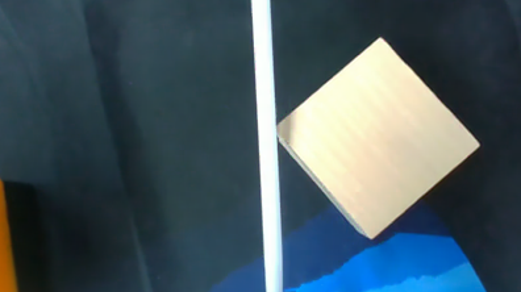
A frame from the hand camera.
[request] Planning a pinch grasp on the wooden block seen at x=372, y=136: how wide is it in m?
[reply] 0.06 m.
[request] How far back from the lens is the wooden block seen at x=372, y=136 in m?
[reply] 0.24 m.
